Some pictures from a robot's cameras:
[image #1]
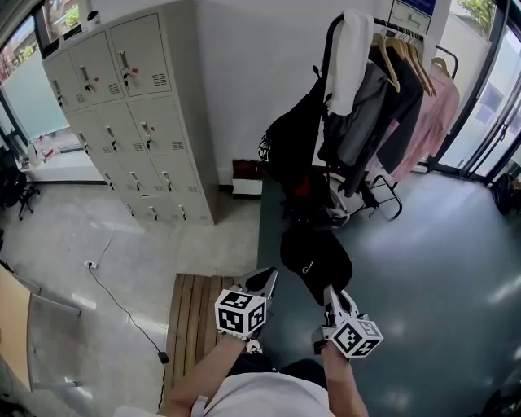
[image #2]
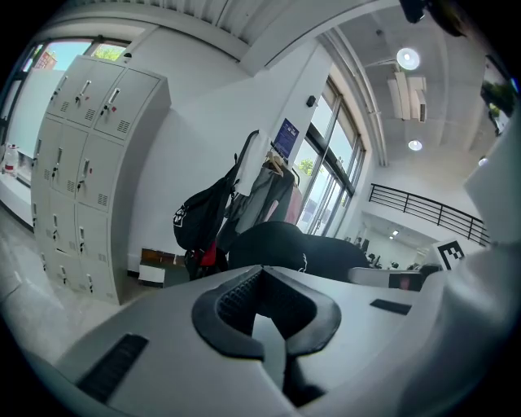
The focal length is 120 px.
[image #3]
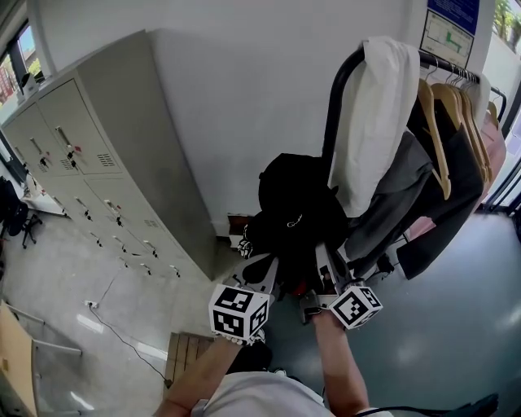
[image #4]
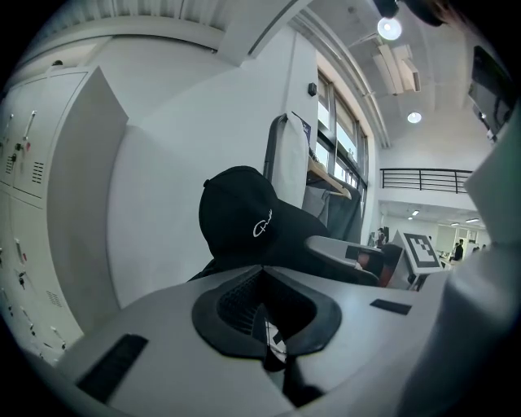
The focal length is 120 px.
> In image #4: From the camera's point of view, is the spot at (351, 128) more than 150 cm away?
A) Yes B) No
A
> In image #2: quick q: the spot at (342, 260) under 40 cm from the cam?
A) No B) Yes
B
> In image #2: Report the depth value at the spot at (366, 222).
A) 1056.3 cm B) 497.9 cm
B
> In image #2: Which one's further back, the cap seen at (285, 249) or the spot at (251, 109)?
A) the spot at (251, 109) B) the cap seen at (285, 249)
A
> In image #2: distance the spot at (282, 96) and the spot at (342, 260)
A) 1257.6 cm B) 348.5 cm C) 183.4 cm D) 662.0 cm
C
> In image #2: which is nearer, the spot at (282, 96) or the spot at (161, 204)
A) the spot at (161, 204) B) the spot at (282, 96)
A
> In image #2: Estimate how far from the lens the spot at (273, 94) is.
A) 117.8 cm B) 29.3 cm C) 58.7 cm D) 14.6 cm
A
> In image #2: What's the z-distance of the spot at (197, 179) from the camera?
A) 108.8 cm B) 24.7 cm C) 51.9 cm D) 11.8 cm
A
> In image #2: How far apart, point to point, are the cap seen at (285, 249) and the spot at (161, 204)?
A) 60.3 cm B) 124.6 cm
B
